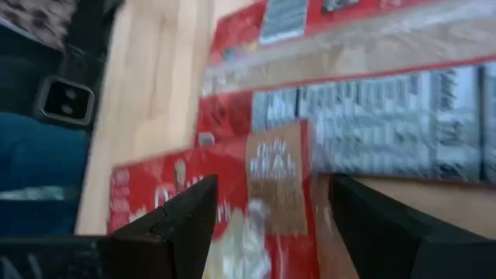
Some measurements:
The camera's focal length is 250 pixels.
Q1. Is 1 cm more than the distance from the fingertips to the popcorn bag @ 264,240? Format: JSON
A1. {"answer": false}

